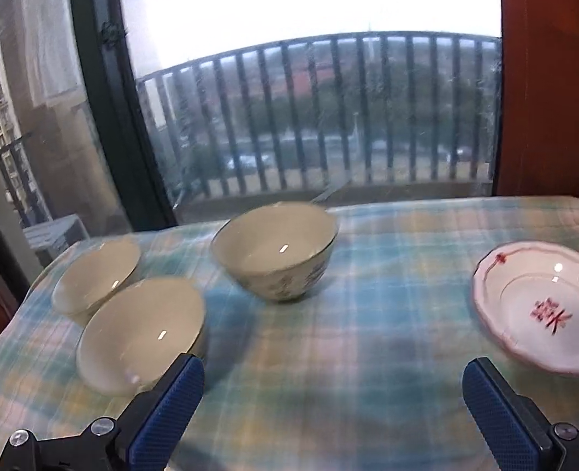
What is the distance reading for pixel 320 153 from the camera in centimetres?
62.1

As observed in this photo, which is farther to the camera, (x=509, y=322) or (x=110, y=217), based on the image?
(x=110, y=217)

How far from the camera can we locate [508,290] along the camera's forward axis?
0.906 ft

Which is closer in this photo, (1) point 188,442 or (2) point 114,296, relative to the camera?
(1) point 188,442

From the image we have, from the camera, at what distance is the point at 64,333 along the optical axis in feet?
1.160

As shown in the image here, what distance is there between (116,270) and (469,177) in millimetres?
618

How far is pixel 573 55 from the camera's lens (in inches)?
10.88

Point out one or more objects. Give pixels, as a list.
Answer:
- window (306, 46)
- patterned bowl (276, 259)

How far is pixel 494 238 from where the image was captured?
36.1cm

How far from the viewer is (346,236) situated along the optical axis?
41.6 centimetres

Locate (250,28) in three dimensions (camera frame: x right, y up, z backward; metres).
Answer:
(-0.077, 0.360, -0.503)

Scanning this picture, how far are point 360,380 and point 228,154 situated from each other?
0.524 metres

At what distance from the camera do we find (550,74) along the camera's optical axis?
1.026ft

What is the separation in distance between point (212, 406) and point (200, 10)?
0.603m

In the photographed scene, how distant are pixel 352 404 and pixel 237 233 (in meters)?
0.210

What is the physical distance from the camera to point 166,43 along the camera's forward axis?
1.756ft

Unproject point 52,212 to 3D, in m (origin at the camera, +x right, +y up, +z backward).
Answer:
(-1.840, 0.212, -2.121)

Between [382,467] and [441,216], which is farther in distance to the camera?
[441,216]
